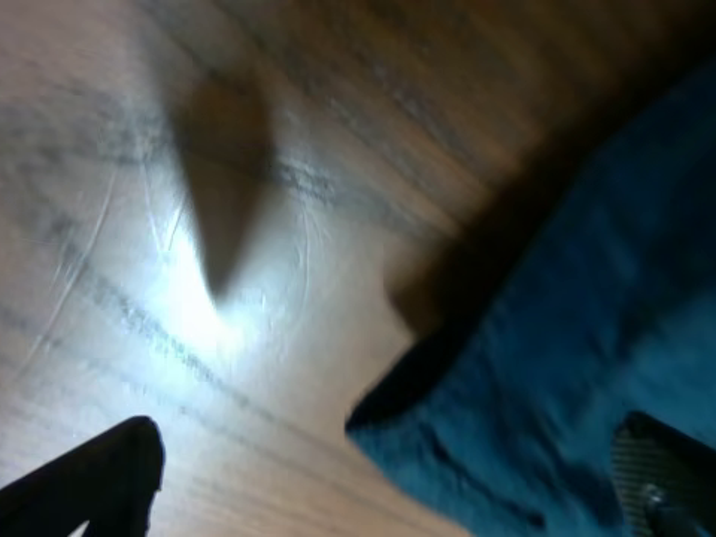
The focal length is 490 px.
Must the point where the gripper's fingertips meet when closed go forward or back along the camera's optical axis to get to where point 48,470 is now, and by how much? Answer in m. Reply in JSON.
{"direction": "back", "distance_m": 0.023}

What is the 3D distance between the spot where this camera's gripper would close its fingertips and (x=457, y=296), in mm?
39

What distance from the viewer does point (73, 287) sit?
0.11 meters

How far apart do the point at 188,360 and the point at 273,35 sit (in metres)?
0.08

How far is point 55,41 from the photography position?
0.09 meters

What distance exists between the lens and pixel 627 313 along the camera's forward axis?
10.9 cm

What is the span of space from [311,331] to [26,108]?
7.2 centimetres

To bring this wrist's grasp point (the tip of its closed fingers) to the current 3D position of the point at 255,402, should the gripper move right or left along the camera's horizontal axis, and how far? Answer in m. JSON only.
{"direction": "left", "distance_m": 0.032}

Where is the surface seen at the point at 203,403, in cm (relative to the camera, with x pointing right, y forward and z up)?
(-4.1, 13.2, -3.6)

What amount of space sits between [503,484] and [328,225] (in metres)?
0.09

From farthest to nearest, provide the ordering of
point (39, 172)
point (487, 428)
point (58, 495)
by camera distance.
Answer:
point (487, 428) > point (39, 172) > point (58, 495)

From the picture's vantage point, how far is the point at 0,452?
141 mm

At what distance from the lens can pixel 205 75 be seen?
0.288 feet

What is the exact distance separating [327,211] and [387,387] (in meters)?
0.05

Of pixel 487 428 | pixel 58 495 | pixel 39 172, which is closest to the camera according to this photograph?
pixel 58 495

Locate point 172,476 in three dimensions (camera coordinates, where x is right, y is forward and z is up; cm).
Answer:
(-5.6, 14.8, -6.3)

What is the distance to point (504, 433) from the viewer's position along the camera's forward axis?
123 millimetres

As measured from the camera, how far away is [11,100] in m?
0.09

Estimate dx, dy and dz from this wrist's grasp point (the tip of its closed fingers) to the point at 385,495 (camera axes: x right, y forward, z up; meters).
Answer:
(0.004, 0.062, -0.040)

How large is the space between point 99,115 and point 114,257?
3.1 centimetres

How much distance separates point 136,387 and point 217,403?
0.02 m

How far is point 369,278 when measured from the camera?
0.366 ft

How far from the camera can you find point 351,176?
0.323 feet

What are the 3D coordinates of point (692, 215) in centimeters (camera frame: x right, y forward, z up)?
(7.0, 9.7, 1.1)

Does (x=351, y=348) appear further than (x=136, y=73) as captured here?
Yes

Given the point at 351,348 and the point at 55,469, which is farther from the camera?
the point at 351,348

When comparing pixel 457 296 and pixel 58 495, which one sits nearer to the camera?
pixel 58 495
